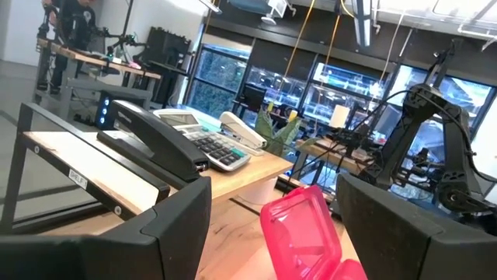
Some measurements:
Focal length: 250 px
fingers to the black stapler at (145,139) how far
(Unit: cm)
22.7 cm.
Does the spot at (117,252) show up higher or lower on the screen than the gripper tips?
Lower.
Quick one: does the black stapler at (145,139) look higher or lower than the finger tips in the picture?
Higher.
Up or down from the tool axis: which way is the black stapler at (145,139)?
Down.
